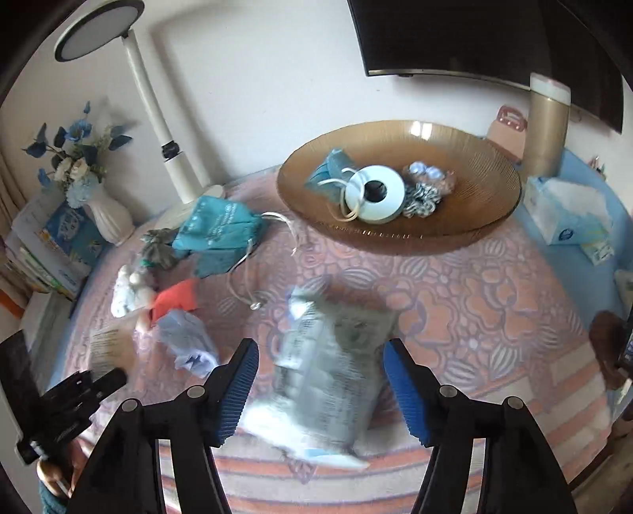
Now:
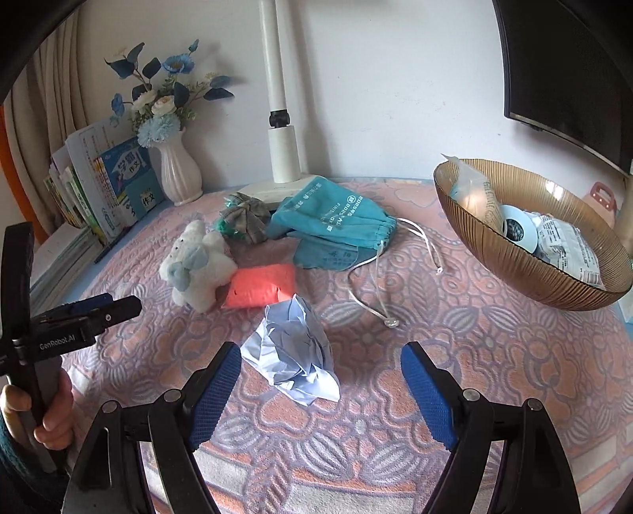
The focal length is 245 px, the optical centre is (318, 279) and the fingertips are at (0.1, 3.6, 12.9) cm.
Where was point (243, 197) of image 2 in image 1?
[154, 233]
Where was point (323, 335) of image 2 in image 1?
[200, 329]
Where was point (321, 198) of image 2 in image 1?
[206, 215]
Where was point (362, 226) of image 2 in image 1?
[234, 231]
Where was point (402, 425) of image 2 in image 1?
[265, 381]
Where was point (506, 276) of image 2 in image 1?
[354, 243]
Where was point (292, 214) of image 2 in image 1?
[186, 237]
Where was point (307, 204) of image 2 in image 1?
[196, 224]
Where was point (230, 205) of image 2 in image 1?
[146, 243]
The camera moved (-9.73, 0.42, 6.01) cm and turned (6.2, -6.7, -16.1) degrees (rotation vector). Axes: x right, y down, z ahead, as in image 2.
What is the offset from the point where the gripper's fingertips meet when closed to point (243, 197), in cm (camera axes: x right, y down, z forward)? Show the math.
Same point in image 1: (154, 233)
Lens distortion: too large to triangulate
Depth by eye ≈ 28.6 cm
Right of the camera ≈ -9.5 cm
Down from the camera ≈ -10.4 cm
From the fingertips = (right, down, depth) - fingertips = (-9.5, -10.4, 28.6) - (0.1, 3.6, 12.9) = (-9.6, -14.0, 15.7) cm
Would the fingertips close on that exact spot? no
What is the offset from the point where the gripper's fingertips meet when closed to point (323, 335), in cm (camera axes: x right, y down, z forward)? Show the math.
Same point in image 1: (200, 329)
Lens distortion: too large to triangulate
Depth by eye ≈ 14.4 cm
Right of the camera = (x - centre x) · depth / focal length = (323 - 318) · 14.4 / 245 = 0.3 cm
Down from the camera = (y - centre y) · depth / focal length = (335 - 279) · 14.4 / 245 = 3.3 cm
From the fingertips = (right, down, depth) - fingertips = (0.3, 3.3, 14.4) - (0.1, 3.6, 12.9) = (0.2, -0.3, 1.5) cm
Would the fingertips close on that exact spot? no
